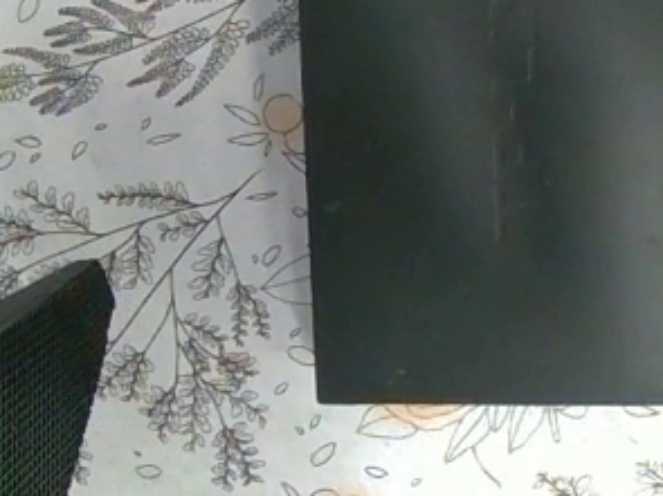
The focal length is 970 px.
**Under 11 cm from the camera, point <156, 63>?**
No

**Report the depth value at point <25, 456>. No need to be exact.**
Roughly 12 cm

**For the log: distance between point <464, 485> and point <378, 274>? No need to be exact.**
Roughly 7 cm

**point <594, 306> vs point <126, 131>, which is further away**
Point <126, 131>

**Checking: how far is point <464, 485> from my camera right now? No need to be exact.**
Roughly 27 cm

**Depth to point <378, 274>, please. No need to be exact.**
Roughly 23 cm

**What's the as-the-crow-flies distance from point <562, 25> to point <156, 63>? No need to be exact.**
Roughly 11 cm

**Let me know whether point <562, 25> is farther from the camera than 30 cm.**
No

